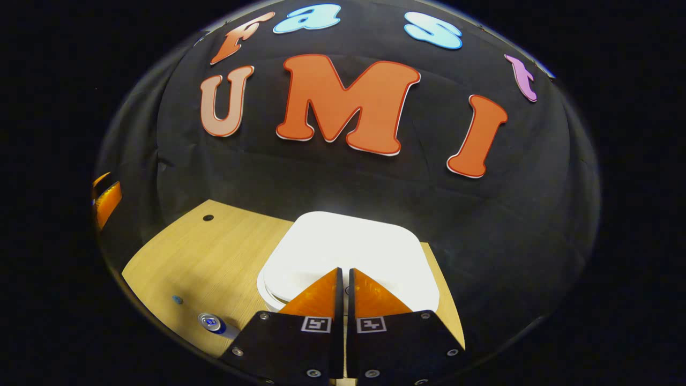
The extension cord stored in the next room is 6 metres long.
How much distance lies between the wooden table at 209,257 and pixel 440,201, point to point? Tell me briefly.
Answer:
Roughly 28.3 inches.
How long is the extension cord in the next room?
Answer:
The extension cord is 6 metres long.
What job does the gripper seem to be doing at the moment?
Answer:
It isn't clear, as the gripper is just over the table and doesn't seem to be holding anything.
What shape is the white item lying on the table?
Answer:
A rectangle with rounded corners
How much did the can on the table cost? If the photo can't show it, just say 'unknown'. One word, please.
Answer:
Unknown
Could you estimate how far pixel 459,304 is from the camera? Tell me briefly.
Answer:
It's roughly 20.2 inches from the lens.
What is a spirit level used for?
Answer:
Checking whether a surface is level
